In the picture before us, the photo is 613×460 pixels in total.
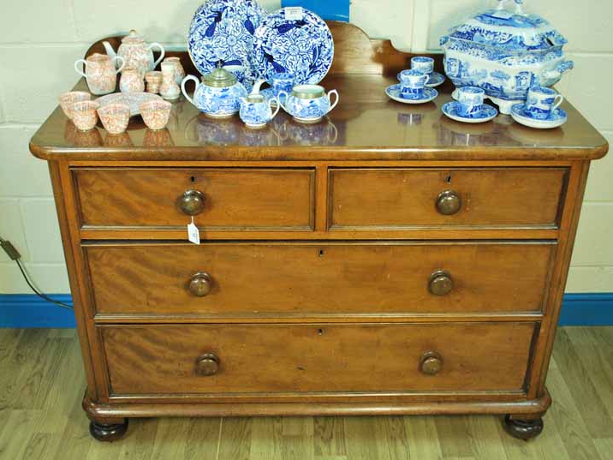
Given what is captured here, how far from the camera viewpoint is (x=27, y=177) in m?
2.32

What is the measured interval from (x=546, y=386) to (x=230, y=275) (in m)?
1.11

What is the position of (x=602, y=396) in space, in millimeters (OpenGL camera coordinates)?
(912, -512, -2272)

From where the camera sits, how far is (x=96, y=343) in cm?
193

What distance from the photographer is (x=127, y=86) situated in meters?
1.90

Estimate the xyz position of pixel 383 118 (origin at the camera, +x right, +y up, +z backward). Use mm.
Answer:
(190, 276, -1827)

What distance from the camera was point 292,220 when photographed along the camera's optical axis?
1.77m

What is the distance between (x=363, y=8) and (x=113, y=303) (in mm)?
1070

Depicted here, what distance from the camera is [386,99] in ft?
6.42

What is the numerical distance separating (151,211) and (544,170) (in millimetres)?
927

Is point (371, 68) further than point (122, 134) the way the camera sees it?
Yes

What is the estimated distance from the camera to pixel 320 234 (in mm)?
1777

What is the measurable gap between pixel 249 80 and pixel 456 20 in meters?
0.64

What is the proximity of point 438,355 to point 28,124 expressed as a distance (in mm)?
1390

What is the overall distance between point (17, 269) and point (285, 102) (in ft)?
4.00

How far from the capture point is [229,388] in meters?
2.02

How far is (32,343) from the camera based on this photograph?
248 centimetres

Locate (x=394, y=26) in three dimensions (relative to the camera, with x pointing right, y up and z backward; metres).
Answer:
(0.25, 0.58, -2.12)

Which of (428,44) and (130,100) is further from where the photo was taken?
(428,44)

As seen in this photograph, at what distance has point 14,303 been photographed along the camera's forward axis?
8.25 ft
